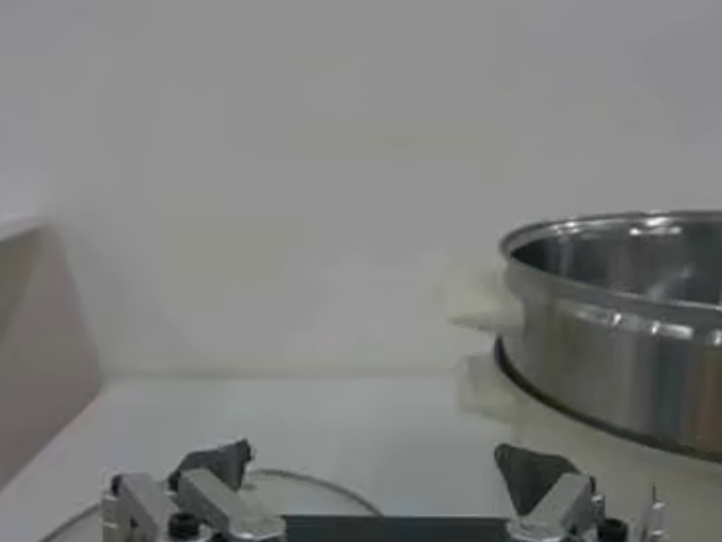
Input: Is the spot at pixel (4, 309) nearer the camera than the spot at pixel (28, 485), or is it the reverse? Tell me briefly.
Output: That would be the spot at pixel (28, 485).
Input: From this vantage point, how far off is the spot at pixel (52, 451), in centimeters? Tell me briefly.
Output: Somewhere near 64.2 centimetres.
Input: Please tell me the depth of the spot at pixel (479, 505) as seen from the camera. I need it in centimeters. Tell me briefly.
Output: The camera is 52.9 centimetres from the spot at pixel (479, 505).
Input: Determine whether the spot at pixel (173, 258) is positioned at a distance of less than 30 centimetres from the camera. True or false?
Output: False
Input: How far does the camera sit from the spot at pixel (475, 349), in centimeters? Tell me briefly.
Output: Roughly 75.7 centimetres.
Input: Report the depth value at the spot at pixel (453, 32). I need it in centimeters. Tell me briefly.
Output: It's 68.5 centimetres away.
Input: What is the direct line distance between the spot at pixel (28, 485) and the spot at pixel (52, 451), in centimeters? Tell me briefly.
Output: Around 5.8 centimetres, point to point.
